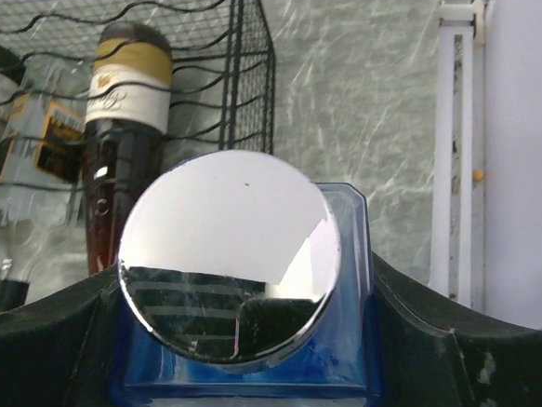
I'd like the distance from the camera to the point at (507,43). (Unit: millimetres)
373

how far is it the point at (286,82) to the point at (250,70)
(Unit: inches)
1.7

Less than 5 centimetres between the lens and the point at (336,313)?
No

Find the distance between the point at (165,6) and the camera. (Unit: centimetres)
48.4

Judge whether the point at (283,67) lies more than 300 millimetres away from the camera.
Yes

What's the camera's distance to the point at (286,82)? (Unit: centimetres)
43.1

